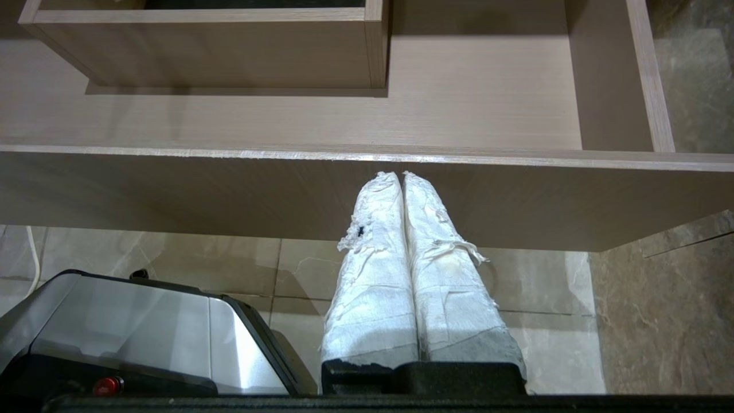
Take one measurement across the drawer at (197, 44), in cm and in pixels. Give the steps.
Physical span ≈ 39.9 cm
Edges: (46, 44), (387, 44)
Span in pixels = 387 - 46 = 341 px
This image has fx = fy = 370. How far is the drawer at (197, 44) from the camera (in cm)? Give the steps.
Distance from the camera = focal length × physical span / span in pixels = 370 × 39.9 / 341 = 43.3 cm
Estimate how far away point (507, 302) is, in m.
0.596
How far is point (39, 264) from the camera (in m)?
0.666
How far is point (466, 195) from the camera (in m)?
0.246
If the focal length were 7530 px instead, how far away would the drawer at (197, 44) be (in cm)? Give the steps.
Distance from the camera = focal length × physical span / span in pixels = 7530 × 39.9 / 341 = 881.1 cm
